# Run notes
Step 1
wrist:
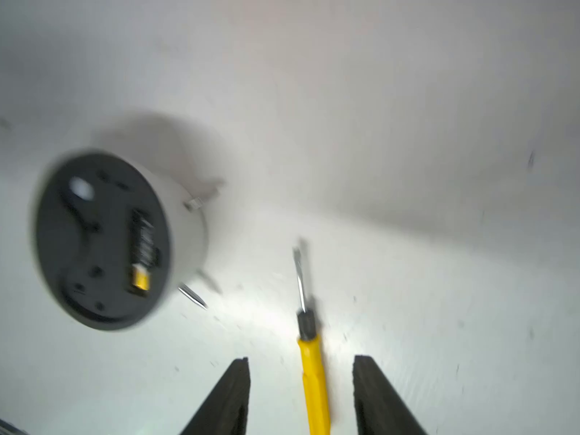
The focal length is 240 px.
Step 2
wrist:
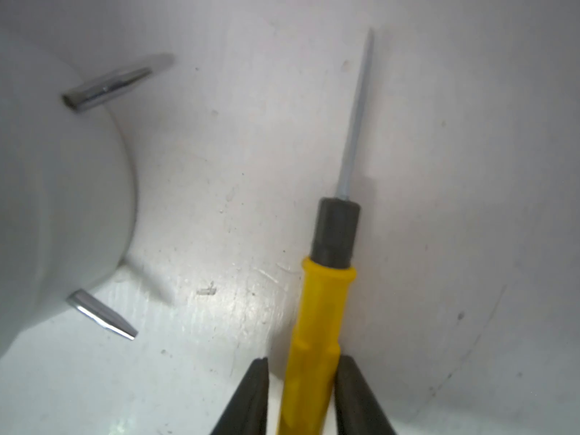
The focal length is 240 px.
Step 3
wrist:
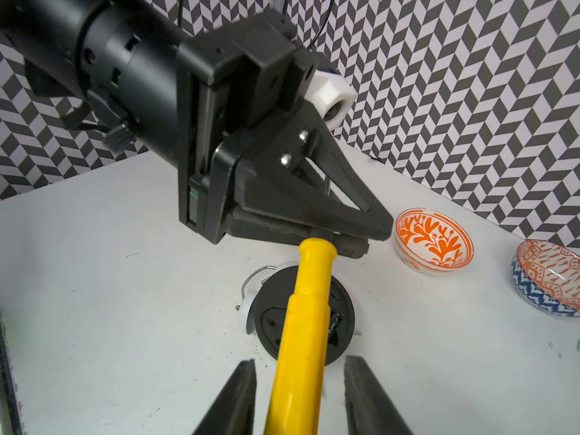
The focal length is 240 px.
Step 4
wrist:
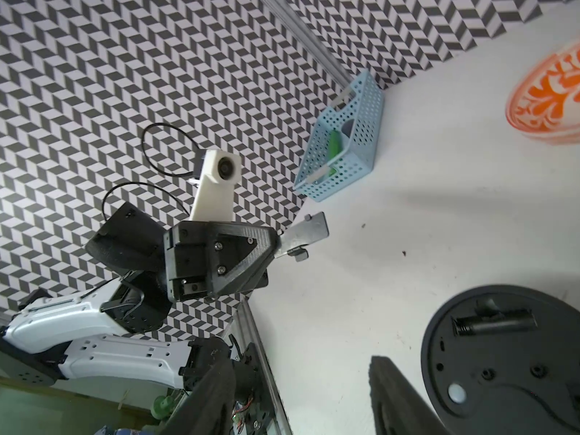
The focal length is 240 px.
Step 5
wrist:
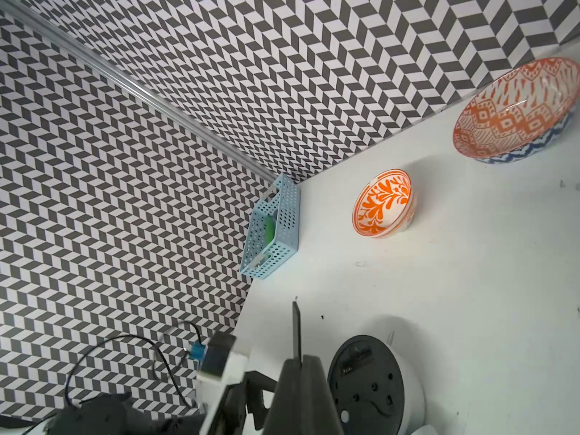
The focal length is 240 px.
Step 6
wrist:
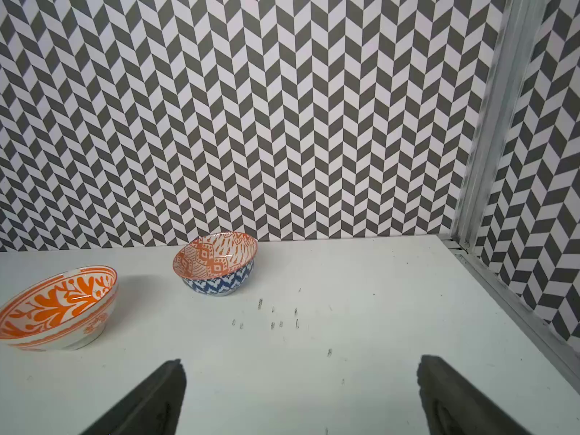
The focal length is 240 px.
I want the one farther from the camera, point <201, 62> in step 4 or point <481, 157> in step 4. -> Point <201, 62> in step 4
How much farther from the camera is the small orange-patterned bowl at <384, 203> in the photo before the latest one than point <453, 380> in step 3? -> 13.0 cm
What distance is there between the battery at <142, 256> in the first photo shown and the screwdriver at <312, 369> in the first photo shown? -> 14.5 cm
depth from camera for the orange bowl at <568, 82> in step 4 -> 24.5 cm
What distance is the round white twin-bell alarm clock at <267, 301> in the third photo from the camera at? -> 27.4 cm
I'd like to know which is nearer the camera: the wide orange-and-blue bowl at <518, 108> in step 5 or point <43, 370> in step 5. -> The wide orange-and-blue bowl at <518, 108> in step 5
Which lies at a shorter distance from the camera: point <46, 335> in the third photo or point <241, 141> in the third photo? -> Point <241, 141> in the third photo
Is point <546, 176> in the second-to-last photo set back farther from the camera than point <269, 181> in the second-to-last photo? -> No
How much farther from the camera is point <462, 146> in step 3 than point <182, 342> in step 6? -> 20.3 cm
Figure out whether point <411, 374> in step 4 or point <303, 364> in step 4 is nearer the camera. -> Point <411, 374> in step 4
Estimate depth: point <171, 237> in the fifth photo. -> 72.3 cm
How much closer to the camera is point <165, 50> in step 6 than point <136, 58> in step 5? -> 23.8 cm
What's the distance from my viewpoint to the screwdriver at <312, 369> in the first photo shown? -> 18.1 cm
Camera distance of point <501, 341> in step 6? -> 26.1 cm
